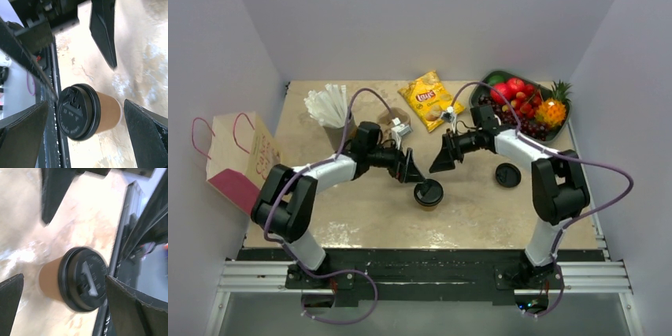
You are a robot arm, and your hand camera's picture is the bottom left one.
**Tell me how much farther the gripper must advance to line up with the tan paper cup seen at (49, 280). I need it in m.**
Approximately 0.023 m.

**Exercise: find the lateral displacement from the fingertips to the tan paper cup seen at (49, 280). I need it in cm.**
2.2 cm to the left.

